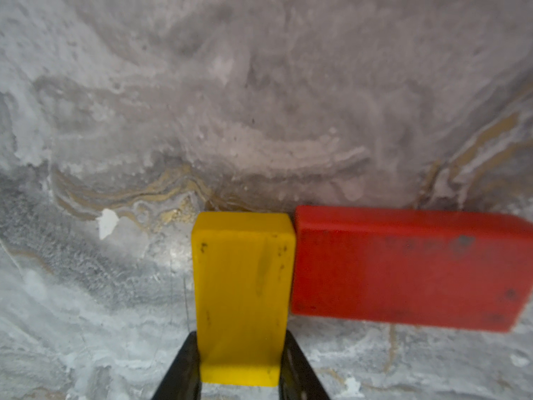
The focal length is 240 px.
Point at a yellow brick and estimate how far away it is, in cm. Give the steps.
Position in the image: (249, 287)
Endpoints: (195, 297), (288, 300)
Apparent size = sqrt((288 - 195)**2 + (300 - 297)**2) = 93 px
Physical size ~ 2.8 cm
Distance = focal length * physical size / apparent size = 240 * 2.8 / 93 = 7.2 cm
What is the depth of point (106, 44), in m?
0.066
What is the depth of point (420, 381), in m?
0.098
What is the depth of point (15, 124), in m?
0.077
